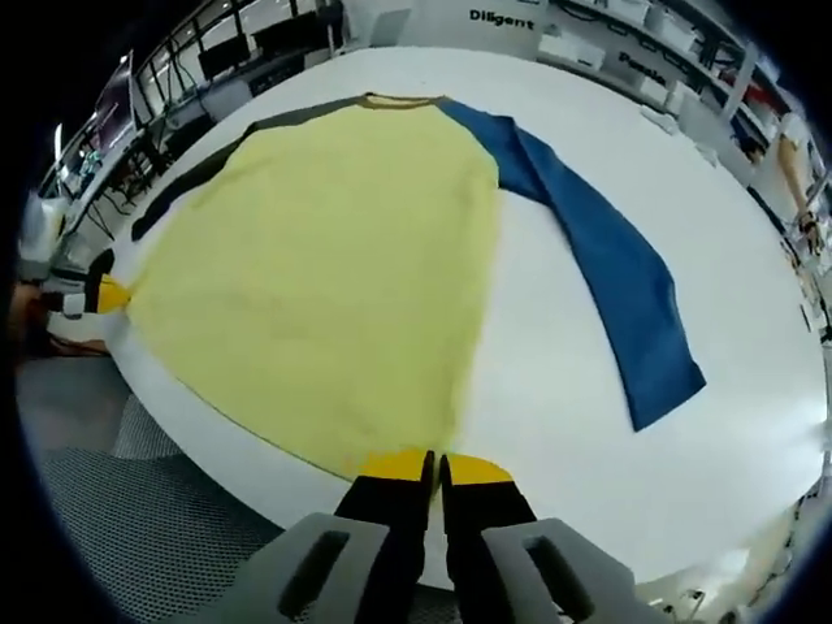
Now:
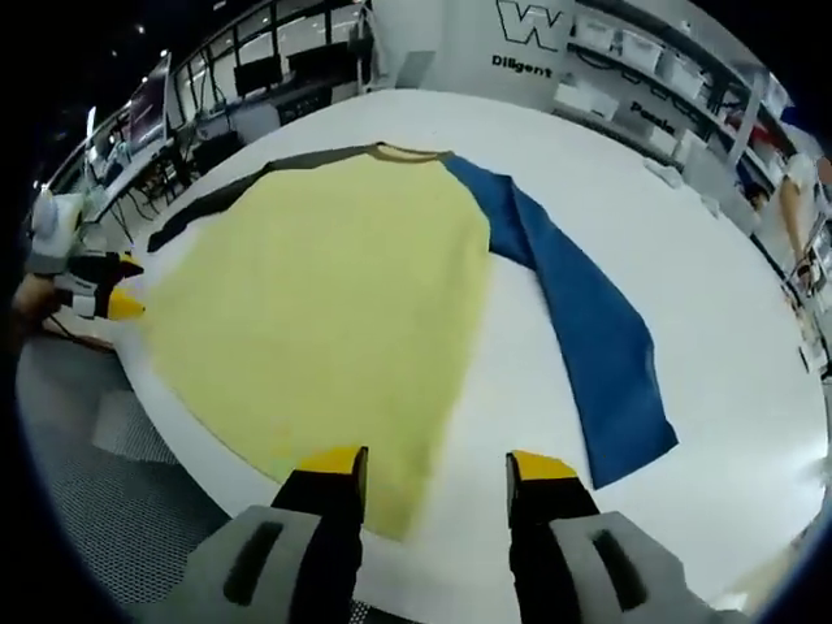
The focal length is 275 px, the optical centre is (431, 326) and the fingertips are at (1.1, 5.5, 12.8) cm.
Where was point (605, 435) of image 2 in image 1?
[640, 375]
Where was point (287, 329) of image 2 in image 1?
[291, 288]
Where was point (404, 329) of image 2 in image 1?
[419, 273]
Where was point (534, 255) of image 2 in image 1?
[547, 190]
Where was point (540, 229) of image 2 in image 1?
[549, 166]
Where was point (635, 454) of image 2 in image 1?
[668, 395]
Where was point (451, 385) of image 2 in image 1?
[472, 325]
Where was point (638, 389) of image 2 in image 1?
[664, 327]
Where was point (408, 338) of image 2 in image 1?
[424, 282]
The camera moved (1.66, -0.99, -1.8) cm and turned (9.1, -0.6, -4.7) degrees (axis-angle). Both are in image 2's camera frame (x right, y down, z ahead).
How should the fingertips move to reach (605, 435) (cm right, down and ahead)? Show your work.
Match in image 1: (640, 375)
Lens distortion: too large to triangulate
Depth by eye ≈ 15.4 cm
Right of the camera ≈ 12.3 cm
Down from the camera ≈ 7.7 cm
Offset = (right, down, depth) - fingertips = (12.3, 7.7, 15.4) - (1.1, 5.5, 12.8) = (11.2, 2.2, 2.6) cm
Between the fingers? no
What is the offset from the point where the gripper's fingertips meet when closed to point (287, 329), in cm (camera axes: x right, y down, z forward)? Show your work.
Match in image 1: (291, 288)
Lens distortion: small
With the camera's turn undone = (291, 288) rotated by (-9.1, 0.6, 4.7) degrees = (298, 321)
Shift in x = 298 - 287 = 11 px
Pixels from centre = 298 - 431 = -133 px
Depth = (focal length × move right - pixels from centre × move ahead) / shift = (275 × 1.66 - (-133) × (-1.8)) / 11 = (456.5 - 239.4) / 11 = 217.1 / 11 = 19.7 cm
Right of the camera ≈ -11.4 cm
Down from the camera ≈ 0.2 cm
Offset = (right, down, depth) - fingertips = (-11.4, 0.2, 19.7) - (1.1, 5.5, 12.8) = (-12.5, -5.3, 6.9) cm
Between the fingers? no
